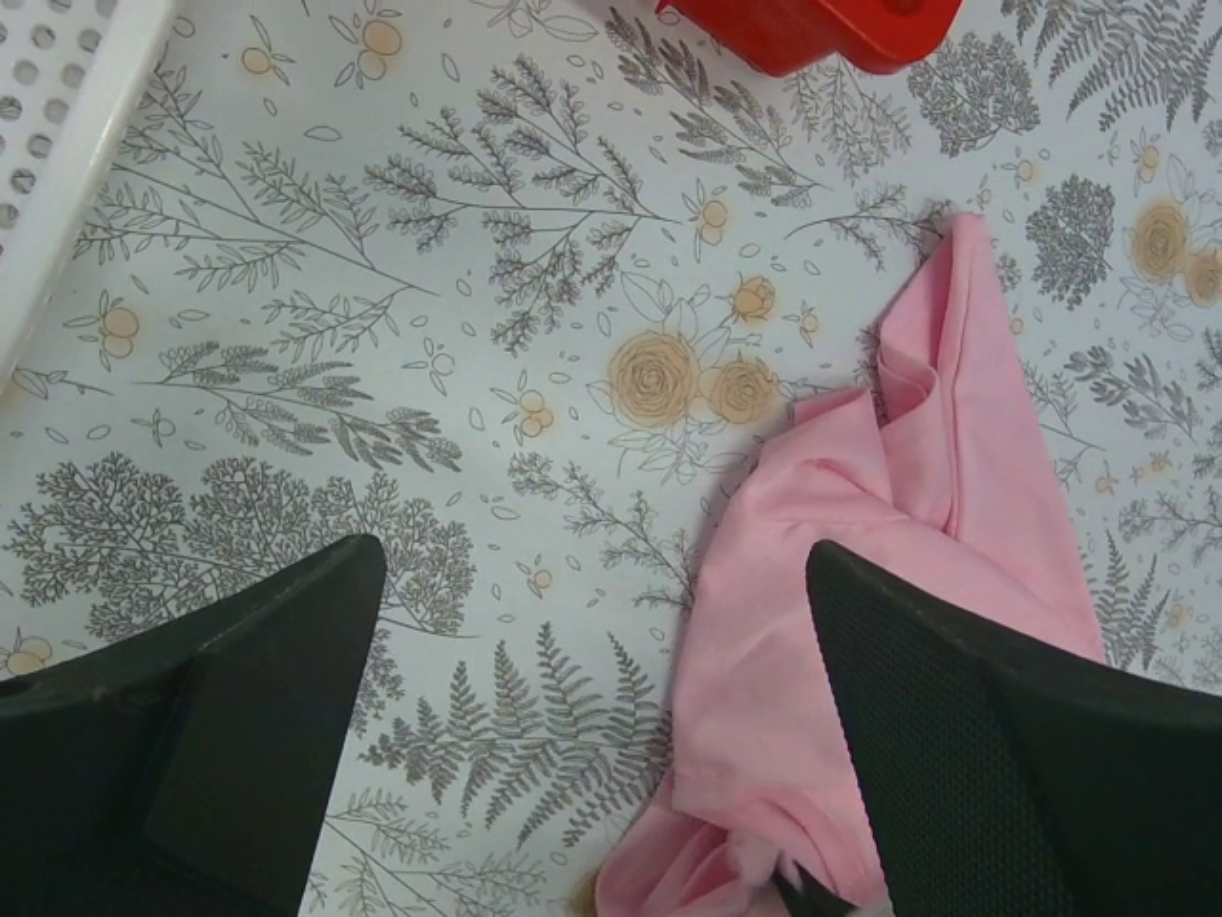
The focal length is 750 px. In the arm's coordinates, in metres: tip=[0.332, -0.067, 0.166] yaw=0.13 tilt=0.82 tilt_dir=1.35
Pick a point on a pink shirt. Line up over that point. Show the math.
Pink shirt: pixel (896, 554)
Going straight down, the gripper lands at: (459, 468)
Offset right in the picture ≈ 0.191 m
Offset up in the picture ≈ -0.043 m
Picture right, in the arm's axes = (cos(yaw), sin(yaw)) = (cos(0.13), sin(0.13)) = (0.992, 0.130)
Picture up, in the arm's axes = (-sin(yaw), cos(yaw)) = (-0.130, 0.992)
Move = offset right · picture right + offset up · picture up = 0.191 · (0.992, 0.130) + (-0.043) · (-0.130, 0.992) = (0.195, -0.018) m
New position = tip + move = (0.332, -0.067) + (0.195, -0.018) = (0.527, -0.085) m
Distance to move = √(0.195² + (-0.018)²) = 0.196 m
Lined up before moving (within 0.02 m)? 0.196 ≥ 0.02, so no
